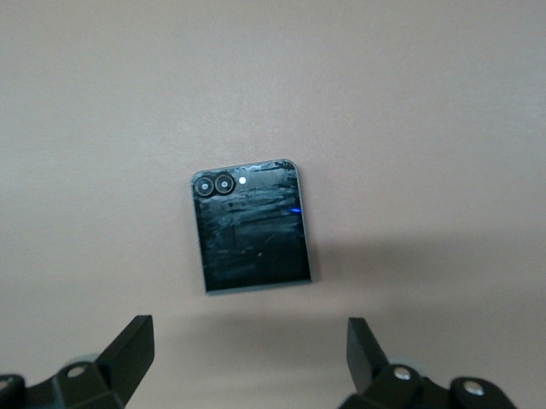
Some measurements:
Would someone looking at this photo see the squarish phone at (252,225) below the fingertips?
nope

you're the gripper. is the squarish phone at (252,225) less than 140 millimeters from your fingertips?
yep

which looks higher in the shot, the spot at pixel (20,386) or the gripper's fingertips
the gripper's fingertips

